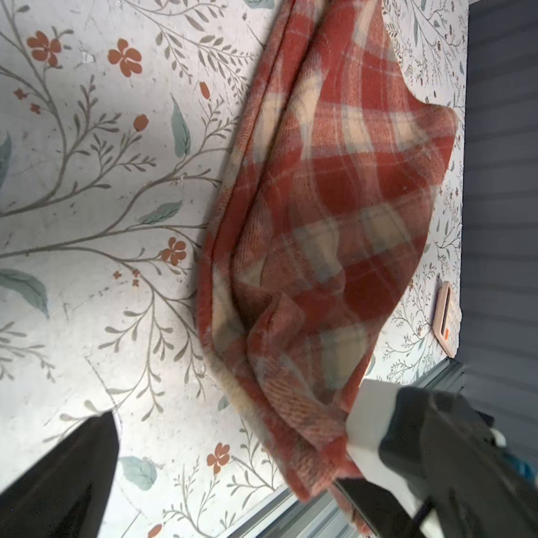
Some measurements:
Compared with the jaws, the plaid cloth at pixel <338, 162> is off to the right.
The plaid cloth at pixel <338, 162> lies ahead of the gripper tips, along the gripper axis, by 224 millimeters.
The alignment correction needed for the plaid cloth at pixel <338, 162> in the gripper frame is 65 millimeters right and 22 millimeters up.
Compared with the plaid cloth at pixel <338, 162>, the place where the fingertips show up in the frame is lower.
